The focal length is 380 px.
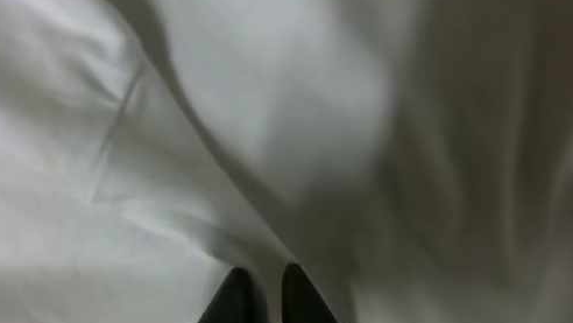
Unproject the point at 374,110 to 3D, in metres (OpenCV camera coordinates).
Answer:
(0.024, -0.014, 0.106)

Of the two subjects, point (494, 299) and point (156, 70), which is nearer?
point (156, 70)

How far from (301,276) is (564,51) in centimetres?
10.1

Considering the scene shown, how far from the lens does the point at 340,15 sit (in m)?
0.098

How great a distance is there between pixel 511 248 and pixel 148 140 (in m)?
0.118

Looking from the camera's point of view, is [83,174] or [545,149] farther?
[545,149]

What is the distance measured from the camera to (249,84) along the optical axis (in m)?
0.098

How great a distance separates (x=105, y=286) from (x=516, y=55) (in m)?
0.134

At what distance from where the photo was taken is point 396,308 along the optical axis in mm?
123

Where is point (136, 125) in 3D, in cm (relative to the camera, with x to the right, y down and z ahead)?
(-3.9, -0.9, 9.5)

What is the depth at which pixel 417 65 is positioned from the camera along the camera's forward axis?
10.5 centimetres

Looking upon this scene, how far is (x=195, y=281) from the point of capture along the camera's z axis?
10.6cm

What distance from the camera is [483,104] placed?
113 mm

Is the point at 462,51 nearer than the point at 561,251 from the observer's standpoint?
Yes

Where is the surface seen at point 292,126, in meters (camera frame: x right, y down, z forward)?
(0.002, -0.009, 0.103)

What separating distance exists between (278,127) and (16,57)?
0.067 m

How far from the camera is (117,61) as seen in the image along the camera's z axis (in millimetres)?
90

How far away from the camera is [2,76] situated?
87 mm

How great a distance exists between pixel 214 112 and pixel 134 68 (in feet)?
0.075

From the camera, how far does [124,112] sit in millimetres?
94

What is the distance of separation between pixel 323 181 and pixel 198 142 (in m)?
0.036
